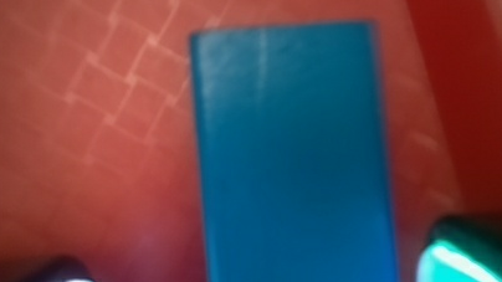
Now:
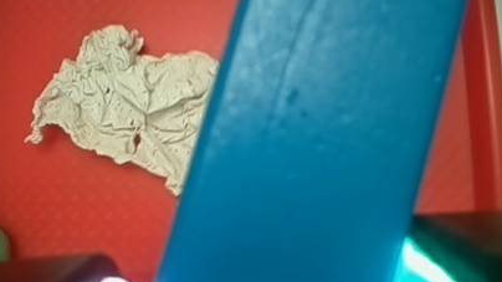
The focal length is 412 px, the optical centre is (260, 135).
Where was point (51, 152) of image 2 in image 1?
out of view
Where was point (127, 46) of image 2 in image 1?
out of view
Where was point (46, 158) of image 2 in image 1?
out of view
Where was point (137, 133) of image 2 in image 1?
out of view
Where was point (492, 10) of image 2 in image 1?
out of view
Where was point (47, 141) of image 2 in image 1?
out of view
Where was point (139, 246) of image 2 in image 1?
out of view
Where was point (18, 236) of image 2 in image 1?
out of view
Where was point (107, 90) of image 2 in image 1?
out of view
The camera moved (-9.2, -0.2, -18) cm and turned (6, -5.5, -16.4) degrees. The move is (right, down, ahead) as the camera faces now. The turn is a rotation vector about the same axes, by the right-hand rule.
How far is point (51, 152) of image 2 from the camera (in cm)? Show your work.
Match in image 1: out of view, so can't triangulate
Depth ≈ 26.3 cm
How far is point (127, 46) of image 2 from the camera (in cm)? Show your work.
Match in image 1: out of view, so can't triangulate
Depth ≈ 24.0 cm
